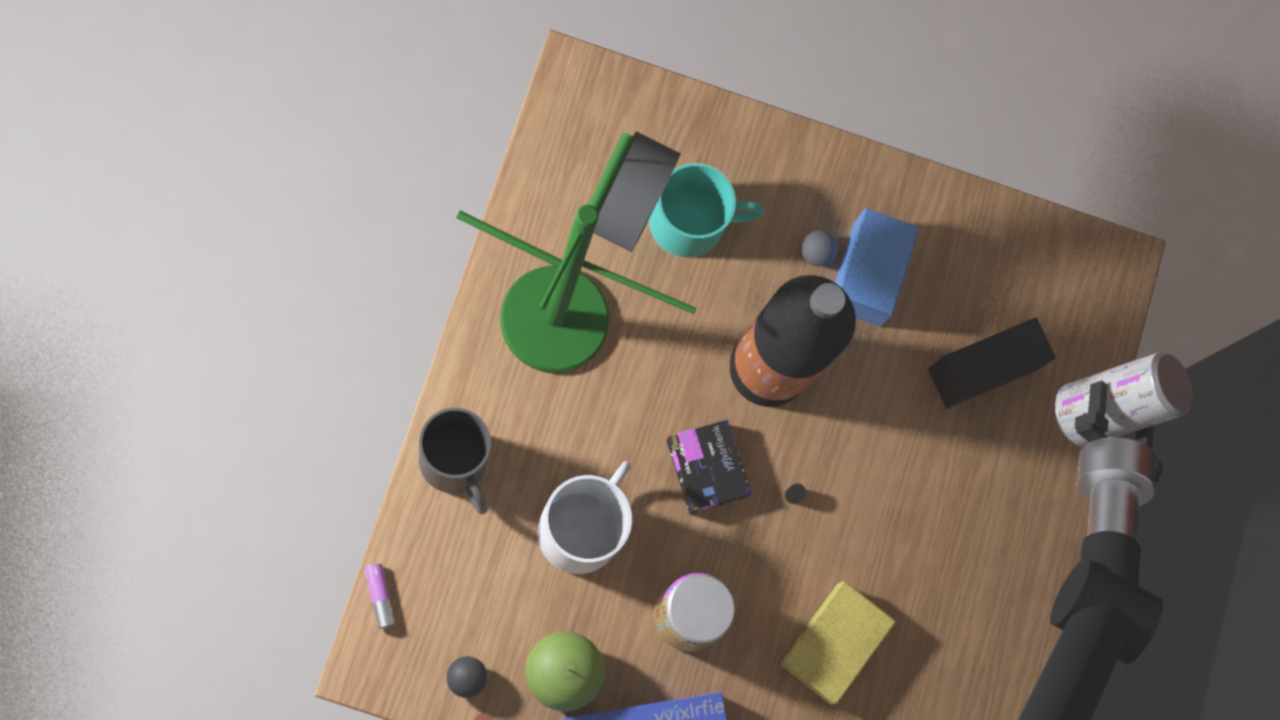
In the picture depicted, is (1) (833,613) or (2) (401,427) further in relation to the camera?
(2) (401,427)

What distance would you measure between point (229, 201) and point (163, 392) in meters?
0.32

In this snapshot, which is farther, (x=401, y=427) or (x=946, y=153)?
(x=946, y=153)

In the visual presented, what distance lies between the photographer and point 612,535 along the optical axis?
202.7 centimetres

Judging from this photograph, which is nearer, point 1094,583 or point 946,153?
point 1094,583

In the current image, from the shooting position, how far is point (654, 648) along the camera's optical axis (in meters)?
2.01

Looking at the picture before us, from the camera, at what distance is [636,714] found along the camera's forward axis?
195.9cm

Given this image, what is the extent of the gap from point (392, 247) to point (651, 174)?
1294 mm

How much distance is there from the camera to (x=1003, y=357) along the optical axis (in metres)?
2.05

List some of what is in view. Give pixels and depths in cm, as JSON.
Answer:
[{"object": "jar", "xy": [694, 612], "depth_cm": 192.5}, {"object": "box", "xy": [708, 466], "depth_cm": 203.1}]

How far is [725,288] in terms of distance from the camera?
2.10 m

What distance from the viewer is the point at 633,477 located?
2047 millimetres

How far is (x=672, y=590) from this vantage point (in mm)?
1935

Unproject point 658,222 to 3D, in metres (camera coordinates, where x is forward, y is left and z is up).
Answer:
(2.059, -0.020, 0.148)

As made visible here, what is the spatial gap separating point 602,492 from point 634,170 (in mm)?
371

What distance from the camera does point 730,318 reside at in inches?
82.59

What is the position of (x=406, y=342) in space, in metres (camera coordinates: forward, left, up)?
(2.993, 0.366, 0.027)

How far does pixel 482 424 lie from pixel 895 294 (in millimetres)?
475
